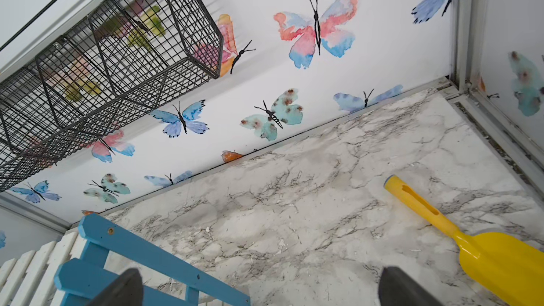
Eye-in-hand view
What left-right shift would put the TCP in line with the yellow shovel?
29.5 cm right.
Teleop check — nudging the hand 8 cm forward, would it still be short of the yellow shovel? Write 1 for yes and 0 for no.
1
